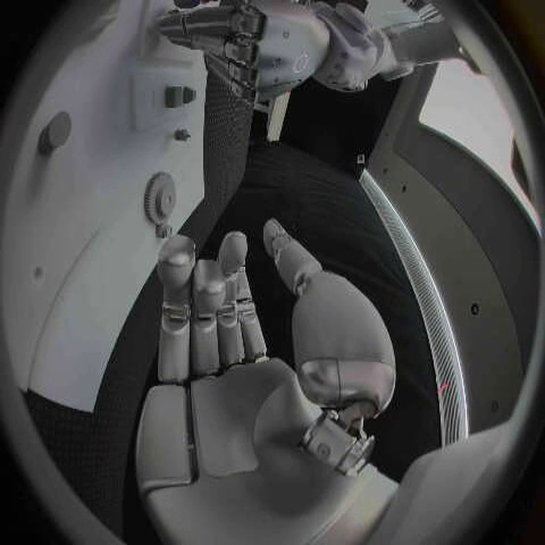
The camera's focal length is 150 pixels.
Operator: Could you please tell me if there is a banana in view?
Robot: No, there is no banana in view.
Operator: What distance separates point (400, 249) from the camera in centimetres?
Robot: Around 142.0 cm.
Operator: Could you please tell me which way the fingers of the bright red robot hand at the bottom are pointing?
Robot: The robot hand at the bottom is actually grey, and its fingers point up toward the top of the photo.
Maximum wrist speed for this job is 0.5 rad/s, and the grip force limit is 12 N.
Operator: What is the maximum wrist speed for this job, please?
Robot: The maximum wrist speed is 0.5 rad/s.
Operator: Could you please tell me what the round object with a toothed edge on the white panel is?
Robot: A grey gear.
